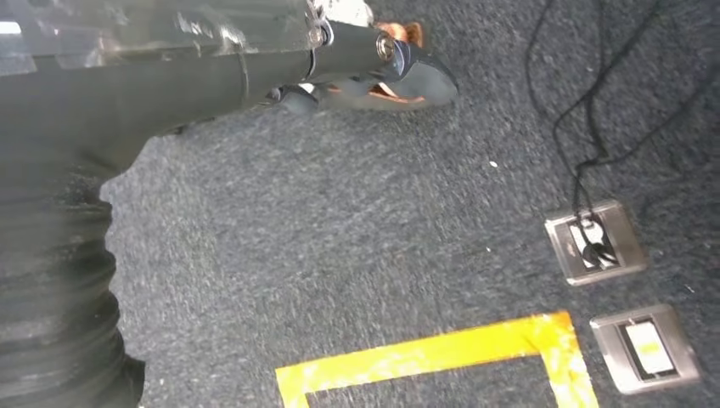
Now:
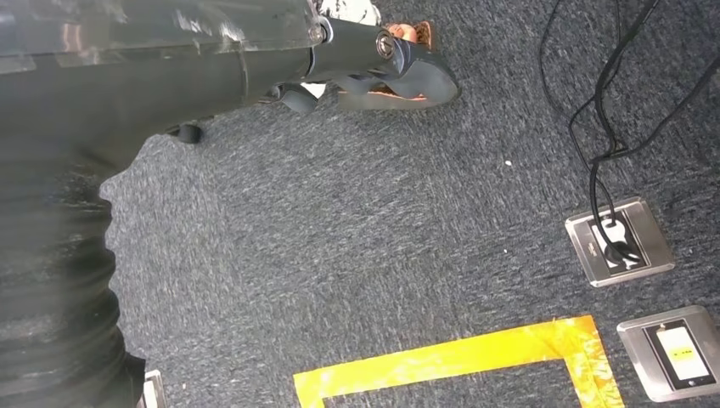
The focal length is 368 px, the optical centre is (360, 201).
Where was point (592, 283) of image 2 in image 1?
[569, 282]
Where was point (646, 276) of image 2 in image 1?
[620, 276]
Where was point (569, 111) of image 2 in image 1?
[553, 116]
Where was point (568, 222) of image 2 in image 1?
[549, 223]
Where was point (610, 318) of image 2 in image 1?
[586, 315]
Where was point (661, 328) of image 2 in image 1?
[631, 324]
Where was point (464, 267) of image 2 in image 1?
[449, 265]
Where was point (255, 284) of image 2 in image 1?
[238, 279]
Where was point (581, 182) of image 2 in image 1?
[562, 185]
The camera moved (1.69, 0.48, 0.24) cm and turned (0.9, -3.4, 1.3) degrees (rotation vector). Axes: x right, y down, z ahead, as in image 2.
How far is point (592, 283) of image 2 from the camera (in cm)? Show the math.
Same point in image 1: (569, 282)
Lens distortion: small
Corrected for the turn = (569, 282) rotated by (-0.9, 3.4, -1.3) degrees = (602, 286)
Disparity in x = 602 − 592 = 10 px
Pixels from centre = 602 − 360 = 242 px
Depth = (focal length × move right − pixels from centre × move ahead) ÷ disparity = (368 × 1.69 − 242 × 0.24) ÷ 10 = (621.92 − 58.08) ÷ 10 = 563.84 ÷ 10 = 56.4 cm
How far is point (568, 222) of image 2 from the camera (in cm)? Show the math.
Same point in image 1: (549, 223)
Lens distortion: small
Corrected for the turn = (549, 223) rotated by (-0.9, 3.4, -1.3) degrees = (578, 225)
Disparity in x = 578 − 568 = 10 px
Pixels from centre = 578 − 360 = 218 px
Depth = (focal length × move right − pixels from centre × move ahead) ÷ disparity = (368 × 1.69 − 218 × 0.24) ÷ 10 = (621.92 − 52.32) ÷ 10 = 569.6 ÷ 10 = 57.0 cm
